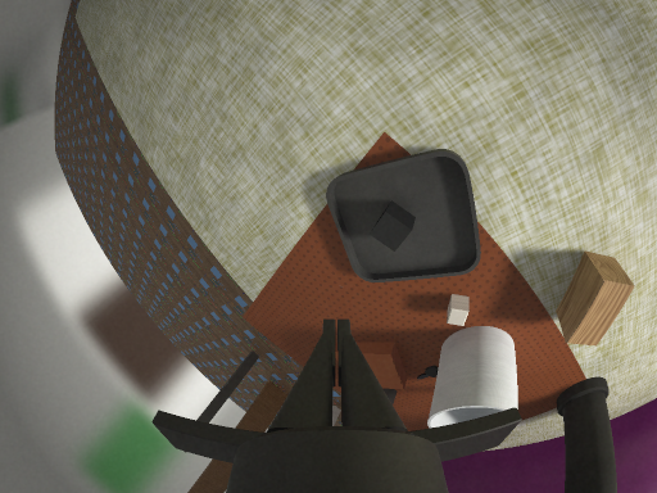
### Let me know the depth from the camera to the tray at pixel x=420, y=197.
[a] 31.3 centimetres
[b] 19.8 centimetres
[b] 19.8 centimetres

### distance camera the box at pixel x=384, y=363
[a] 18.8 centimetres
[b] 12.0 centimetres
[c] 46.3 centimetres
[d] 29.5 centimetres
[d] 29.5 centimetres

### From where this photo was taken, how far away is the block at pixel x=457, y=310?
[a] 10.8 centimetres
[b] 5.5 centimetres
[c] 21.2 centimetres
[c] 21.2 centimetres

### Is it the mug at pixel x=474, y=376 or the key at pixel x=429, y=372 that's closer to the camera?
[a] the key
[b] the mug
[b] the mug

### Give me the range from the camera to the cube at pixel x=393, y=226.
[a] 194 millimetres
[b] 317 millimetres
[a] 194 millimetres

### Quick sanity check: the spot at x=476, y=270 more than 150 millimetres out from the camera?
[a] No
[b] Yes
[b] Yes

